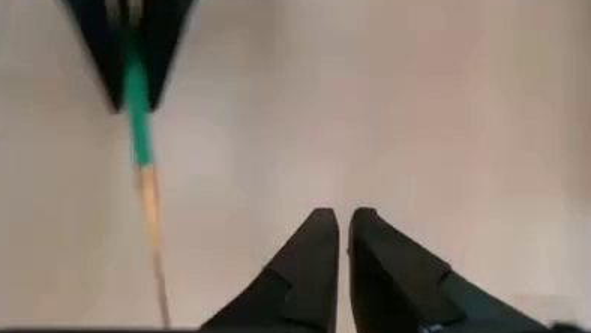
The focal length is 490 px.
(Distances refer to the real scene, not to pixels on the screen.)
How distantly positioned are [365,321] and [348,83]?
146 mm

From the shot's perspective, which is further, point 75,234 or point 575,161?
point 575,161

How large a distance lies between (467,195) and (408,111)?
52 millimetres

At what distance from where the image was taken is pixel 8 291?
0.560 feet

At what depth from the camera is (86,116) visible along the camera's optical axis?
0.595 feet

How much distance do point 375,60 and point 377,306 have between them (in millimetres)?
161

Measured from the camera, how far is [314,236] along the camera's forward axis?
0.287ft

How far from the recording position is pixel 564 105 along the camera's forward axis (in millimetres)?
263

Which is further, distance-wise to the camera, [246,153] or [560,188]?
[560,188]

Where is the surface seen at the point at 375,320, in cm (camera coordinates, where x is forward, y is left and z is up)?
(8.3, -1.4, -2.6)

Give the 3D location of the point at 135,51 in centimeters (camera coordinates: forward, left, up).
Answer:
(13.9, 4.6, 3.3)

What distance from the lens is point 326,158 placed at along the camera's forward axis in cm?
21.4

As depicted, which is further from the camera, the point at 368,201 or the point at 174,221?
the point at 368,201

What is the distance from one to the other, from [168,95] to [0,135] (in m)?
0.061

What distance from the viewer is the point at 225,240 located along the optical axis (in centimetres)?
19.8

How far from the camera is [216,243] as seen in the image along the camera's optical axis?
0.196 m

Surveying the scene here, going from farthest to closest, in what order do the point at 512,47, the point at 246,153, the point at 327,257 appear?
1. the point at 512,47
2. the point at 246,153
3. the point at 327,257

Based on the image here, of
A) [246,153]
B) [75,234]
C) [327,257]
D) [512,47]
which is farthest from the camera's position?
[512,47]

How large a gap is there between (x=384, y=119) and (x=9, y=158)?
154 mm

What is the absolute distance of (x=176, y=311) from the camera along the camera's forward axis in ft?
0.623

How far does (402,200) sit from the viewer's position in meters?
0.226

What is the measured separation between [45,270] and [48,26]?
0.090 m

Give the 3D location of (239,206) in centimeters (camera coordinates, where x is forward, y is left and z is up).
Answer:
(20.0, 2.3, -1.6)
